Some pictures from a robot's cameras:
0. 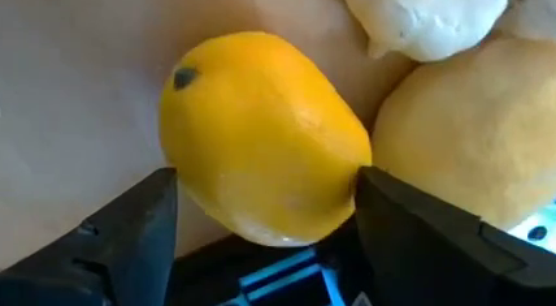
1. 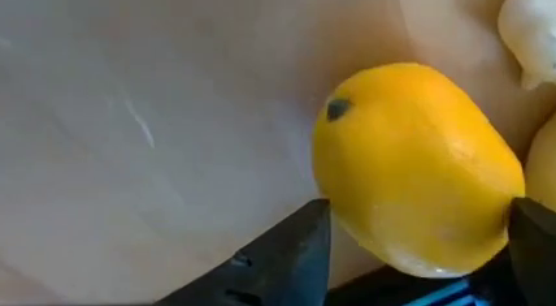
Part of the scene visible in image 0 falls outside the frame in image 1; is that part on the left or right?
right
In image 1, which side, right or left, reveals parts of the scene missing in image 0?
left
